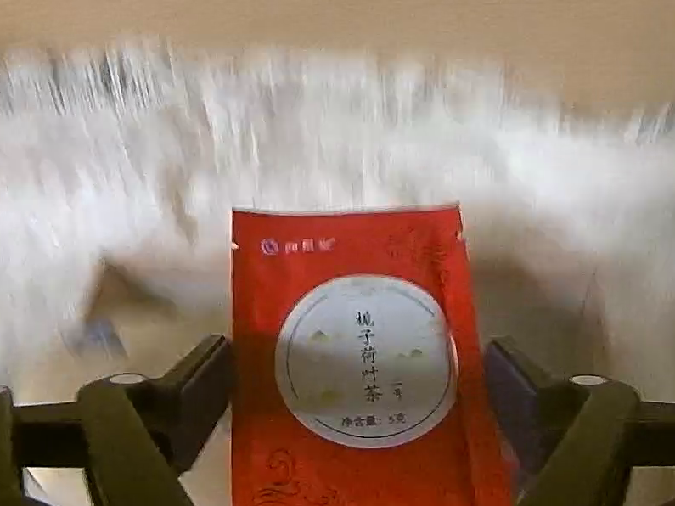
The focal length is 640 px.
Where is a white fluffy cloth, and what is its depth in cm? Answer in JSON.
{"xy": [644, 205], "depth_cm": 22.2}
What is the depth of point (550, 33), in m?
0.250
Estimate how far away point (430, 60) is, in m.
0.265
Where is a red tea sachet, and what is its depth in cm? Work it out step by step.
Pixel: (361, 374)
Endpoints: (237, 370), (481, 370)
Size in pixels = 481 - 237 = 244 px
Real size ≈ 4.8 cm
Depth = focal length * real size / size in pixels = 640 * 4.8 / 244 = 12.6 cm
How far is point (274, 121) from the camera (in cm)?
26.7
